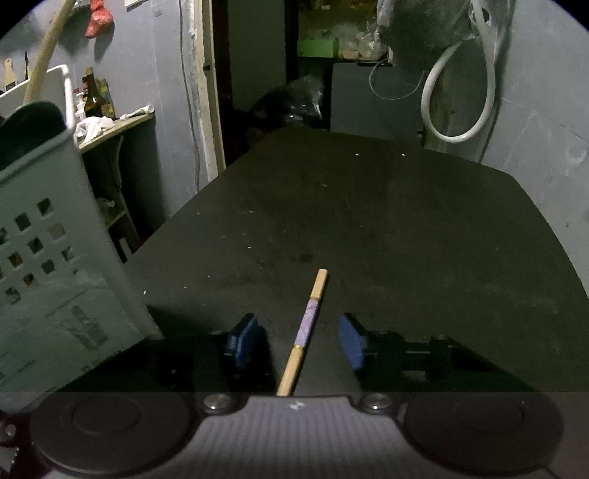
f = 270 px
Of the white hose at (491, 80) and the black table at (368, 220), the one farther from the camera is the white hose.
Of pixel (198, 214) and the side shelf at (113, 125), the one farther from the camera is the side shelf at (113, 125).
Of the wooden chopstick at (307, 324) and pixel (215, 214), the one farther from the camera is pixel (215, 214).
